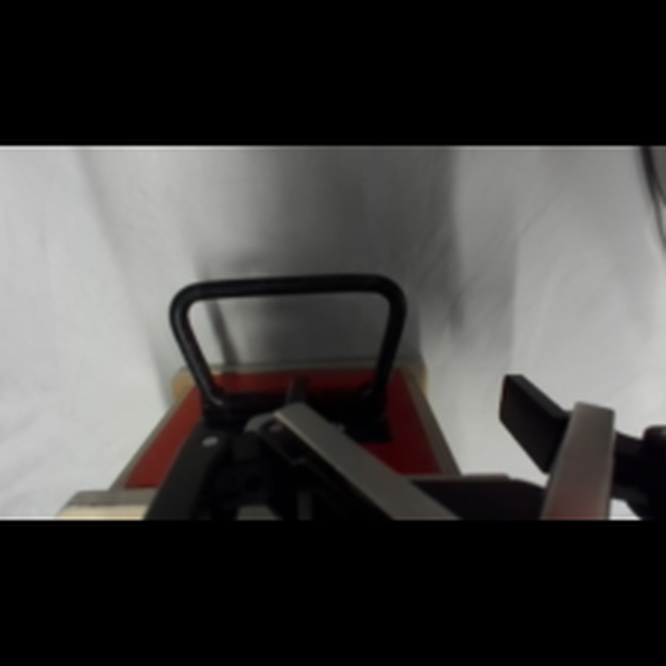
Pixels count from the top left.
How far off is the drawer located at (417, 450) from whoever took this picture? (Unit: inches) A rough figure will do.
Answer:
5 inches from the camera.
What distance is the dark loop handle located at (289, 304) from the camera at? (Unit: inches) A rough figure will do.
Answer:
I'd say 8 inches.
I'd like the distance from the camera to point (334, 185). (Unit: inches) A rough figure will do.
Answer:
Around 7 inches.
How far does the camera sit from point (429, 417)? (Unit: inches) A rough figure will do.
Answer:
Roughly 6 inches.
